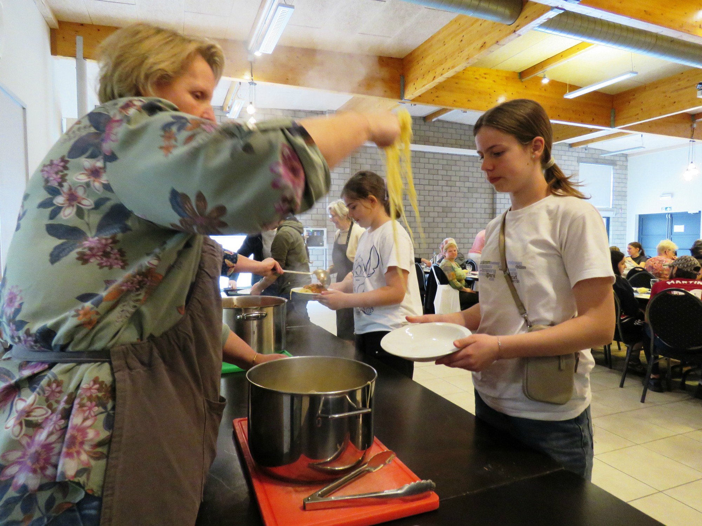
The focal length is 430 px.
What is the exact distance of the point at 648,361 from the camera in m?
3.81

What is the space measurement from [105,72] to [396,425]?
2.95 feet

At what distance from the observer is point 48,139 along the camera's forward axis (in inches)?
174

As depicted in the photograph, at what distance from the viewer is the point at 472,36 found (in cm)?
423

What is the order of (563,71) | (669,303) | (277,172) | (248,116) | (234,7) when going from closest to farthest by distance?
(277,172) → (669,303) → (234,7) → (563,71) → (248,116)

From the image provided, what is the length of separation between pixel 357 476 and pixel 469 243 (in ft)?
32.0

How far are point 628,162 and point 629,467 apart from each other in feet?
39.1

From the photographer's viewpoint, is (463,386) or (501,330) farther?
(463,386)

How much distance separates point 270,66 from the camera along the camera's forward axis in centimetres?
493

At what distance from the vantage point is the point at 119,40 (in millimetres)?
646

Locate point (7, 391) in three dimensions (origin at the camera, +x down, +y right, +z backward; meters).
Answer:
(0.16, -0.42, -0.53)

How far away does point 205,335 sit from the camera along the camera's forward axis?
64cm

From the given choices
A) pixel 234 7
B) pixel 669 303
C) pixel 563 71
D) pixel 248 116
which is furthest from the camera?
pixel 248 116

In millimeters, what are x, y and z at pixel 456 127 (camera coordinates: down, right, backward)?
(-2836, 2203, -9086)

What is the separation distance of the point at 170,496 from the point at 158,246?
1.04 feet

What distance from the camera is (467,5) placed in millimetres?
3447

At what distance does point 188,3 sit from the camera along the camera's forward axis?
4.22m

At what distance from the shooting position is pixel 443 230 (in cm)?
979

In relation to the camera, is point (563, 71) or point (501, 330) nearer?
point (501, 330)

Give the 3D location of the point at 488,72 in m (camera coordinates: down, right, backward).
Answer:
(-2.64, 1.91, -6.00)

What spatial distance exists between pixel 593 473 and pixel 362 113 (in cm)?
259

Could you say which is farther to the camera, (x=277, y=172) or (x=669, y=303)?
(x=669, y=303)

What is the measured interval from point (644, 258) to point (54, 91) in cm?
975
